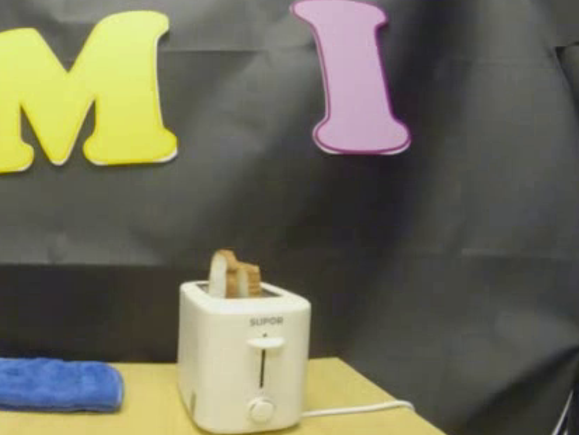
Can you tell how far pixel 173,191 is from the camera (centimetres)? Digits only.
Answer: 65.9
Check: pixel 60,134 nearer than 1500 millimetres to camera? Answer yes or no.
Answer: yes
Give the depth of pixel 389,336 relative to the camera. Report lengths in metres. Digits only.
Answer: 0.710
